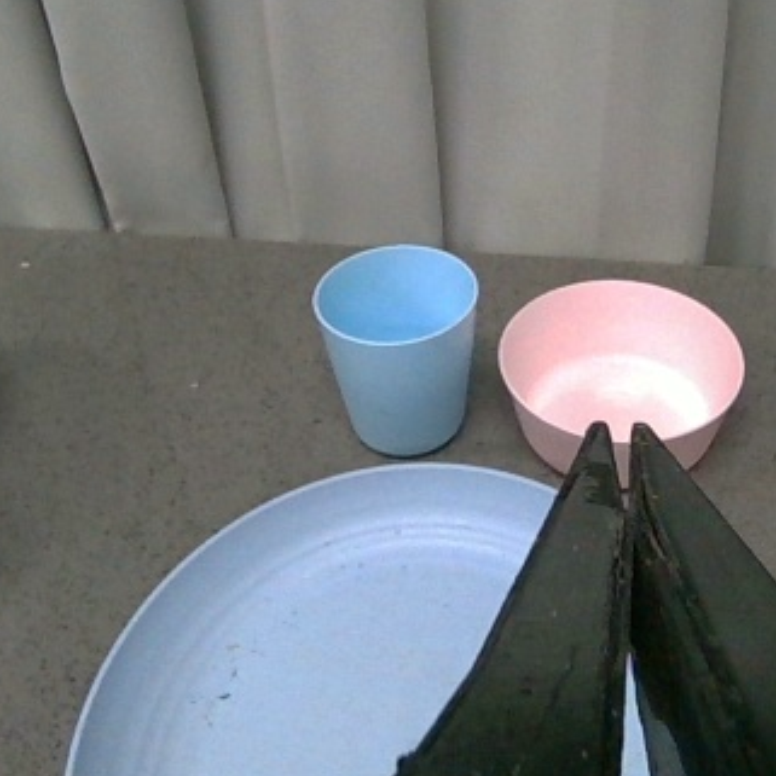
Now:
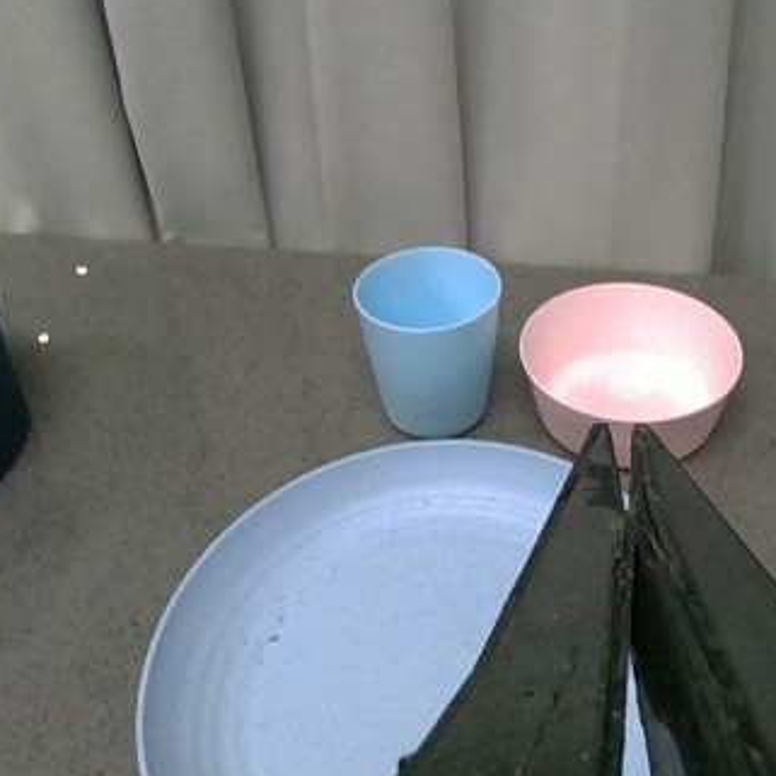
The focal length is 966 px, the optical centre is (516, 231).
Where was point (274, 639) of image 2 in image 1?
[225, 696]
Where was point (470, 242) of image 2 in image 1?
[446, 232]
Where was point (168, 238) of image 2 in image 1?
[119, 227]
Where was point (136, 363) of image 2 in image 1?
[81, 372]
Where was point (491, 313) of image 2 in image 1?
[467, 320]
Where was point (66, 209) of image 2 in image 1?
[7, 197]
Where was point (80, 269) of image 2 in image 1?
[23, 263]
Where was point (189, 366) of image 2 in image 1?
[139, 374]
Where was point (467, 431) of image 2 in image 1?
[443, 447]
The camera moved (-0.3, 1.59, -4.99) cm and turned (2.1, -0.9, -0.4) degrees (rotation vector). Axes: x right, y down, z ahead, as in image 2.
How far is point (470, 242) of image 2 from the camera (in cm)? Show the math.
In image 1: (446, 232)
Lens distortion: small
Without the rotation = (446, 232) rotated by (-2.1, 0.9, 0.4) degrees = (461, 267)
Parallax in y = 267 − 242 = 25 px
Pixels from centre = 267 − 231 = 36 px
Depth = (focal length × move down − pixels from centre × move ahead) ÷ parallax = (966 × 1.59 − 36 × (-4.99)) ÷ 25 = (1535.94 − (-179.64)) ÷ 25 = 1715.58 ÷ 25 = 68.6 cm
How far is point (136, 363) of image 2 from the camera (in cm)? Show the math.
In image 1: (81, 372)
Lens distortion: small
Without the rotation = (81, 372) rotated by (-2.1, 0.9, 0.4) degrees = (96, 404)
Parallax in y = 404 − 363 = 41 px
Pixels from centre = 404 − 231 = 173 px
Depth = (focal length × move down − pixels from centre × move ahead) ÷ parallax = (966 × 1.59 − 173 × (-4.99)) ÷ 41 = (1535.94 − (-863.27)) ÷ 41 = 2399.21 ÷ 41 = 58.5 cm
